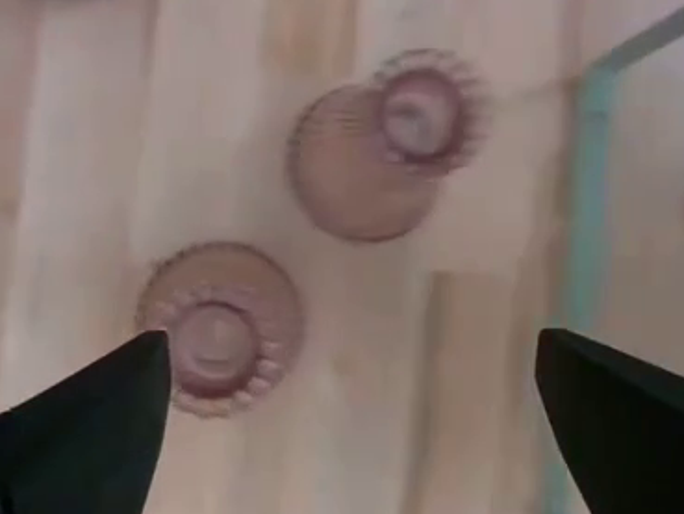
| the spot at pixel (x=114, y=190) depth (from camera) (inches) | 9.9 |
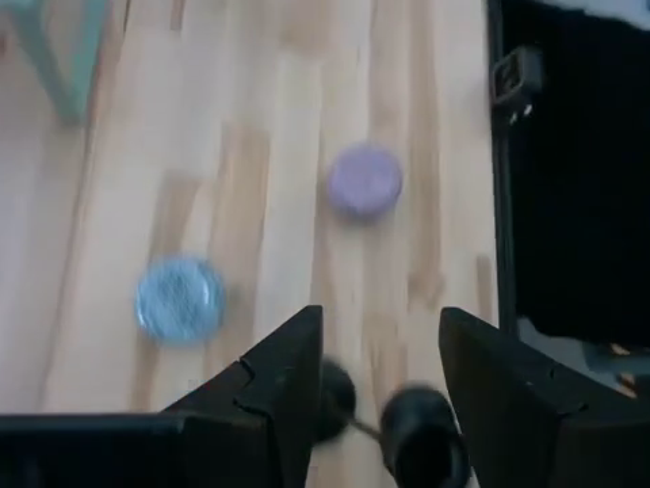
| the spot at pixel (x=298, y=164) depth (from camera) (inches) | 17.0 |
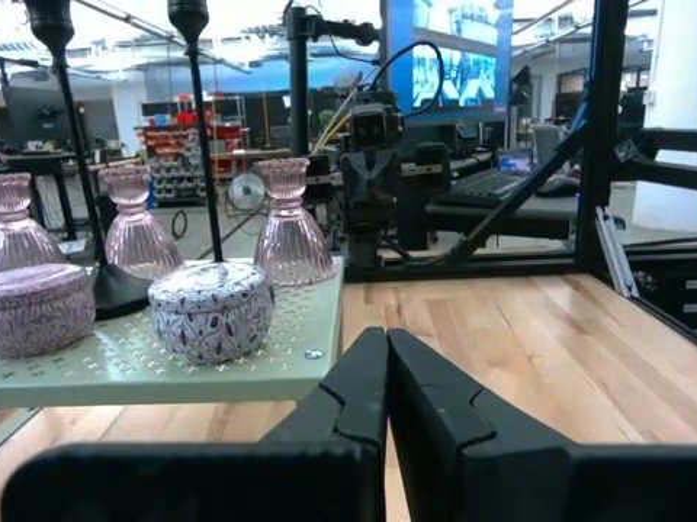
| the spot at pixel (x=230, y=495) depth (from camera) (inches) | 1.4 |
